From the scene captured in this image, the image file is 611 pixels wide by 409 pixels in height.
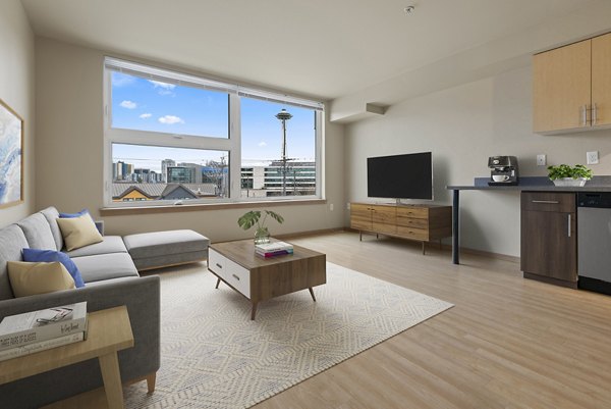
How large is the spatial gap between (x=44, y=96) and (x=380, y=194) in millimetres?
4589

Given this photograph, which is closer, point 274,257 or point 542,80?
point 274,257

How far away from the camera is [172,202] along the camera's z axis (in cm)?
438

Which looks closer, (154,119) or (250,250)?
(250,250)

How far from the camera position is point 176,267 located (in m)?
3.48

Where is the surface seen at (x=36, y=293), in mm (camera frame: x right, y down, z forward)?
(-1082, 356, 1202)

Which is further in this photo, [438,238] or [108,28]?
[438,238]

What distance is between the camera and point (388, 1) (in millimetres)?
2676

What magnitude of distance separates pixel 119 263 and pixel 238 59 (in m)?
2.93

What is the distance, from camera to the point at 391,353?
1719 mm

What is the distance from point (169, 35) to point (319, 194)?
358 centimetres

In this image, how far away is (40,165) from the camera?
3.36 m

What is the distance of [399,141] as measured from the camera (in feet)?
16.2

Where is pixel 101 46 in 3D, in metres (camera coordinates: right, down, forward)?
(-2.43, -1.88, 3.57)

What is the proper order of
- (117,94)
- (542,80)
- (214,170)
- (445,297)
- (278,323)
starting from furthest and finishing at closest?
(214,170)
(117,94)
(542,80)
(445,297)
(278,323)

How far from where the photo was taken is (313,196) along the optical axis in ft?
19.4

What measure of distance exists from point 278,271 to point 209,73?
137 inches

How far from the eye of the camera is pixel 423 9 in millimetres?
2783

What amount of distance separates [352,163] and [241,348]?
15.1ft

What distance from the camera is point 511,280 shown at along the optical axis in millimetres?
2934

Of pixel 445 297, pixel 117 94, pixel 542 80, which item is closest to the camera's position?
pixel 445 297

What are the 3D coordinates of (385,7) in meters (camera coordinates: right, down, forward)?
(0.74, -1.81, 2.76)

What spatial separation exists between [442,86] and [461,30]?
111 centimetres
